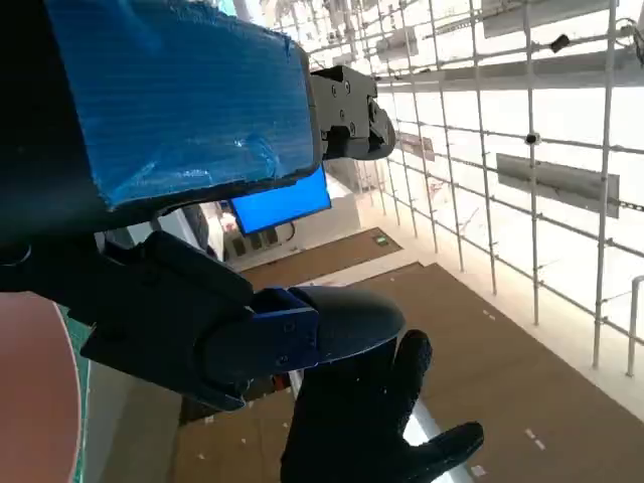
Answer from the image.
The camera sees the surface at [256, 267] at a depth of 4.46 m.
In camera coordinates, the surface at [187, 418] has a depth of 2.41 m.
Relative to the camera, the surface at [550, 74] sits at a depth of 2.35 m.
Taking depth into account, the surface at [187, 418] and the surface at [620, 146] are 2.94 m apart.
The estimated depth of the surface at [385, 219] from the camera is 4.86 m.
The z-distance from the camera to the surface at [586, 291] is 2.67 m.
